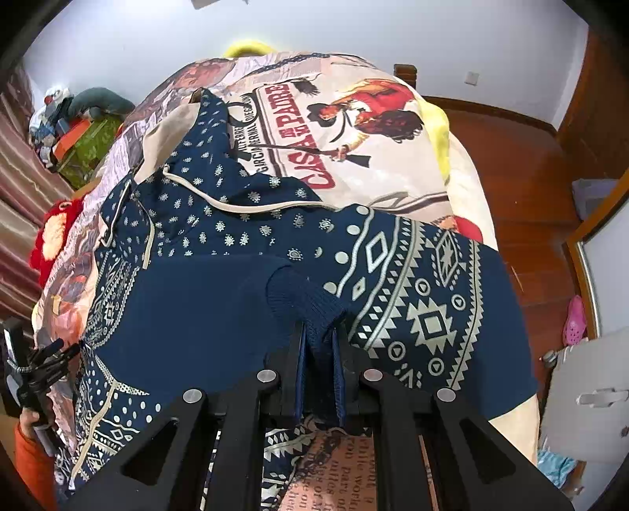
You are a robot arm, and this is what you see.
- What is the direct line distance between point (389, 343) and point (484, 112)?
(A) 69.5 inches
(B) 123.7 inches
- A
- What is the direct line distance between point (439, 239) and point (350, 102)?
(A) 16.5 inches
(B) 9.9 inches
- B
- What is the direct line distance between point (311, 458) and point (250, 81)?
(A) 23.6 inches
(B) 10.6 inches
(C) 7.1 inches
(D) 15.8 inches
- A
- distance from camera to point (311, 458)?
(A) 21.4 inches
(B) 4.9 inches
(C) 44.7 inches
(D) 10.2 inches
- B
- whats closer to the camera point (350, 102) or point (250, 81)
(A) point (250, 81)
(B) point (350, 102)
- B
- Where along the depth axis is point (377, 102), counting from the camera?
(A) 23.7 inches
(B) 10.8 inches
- B
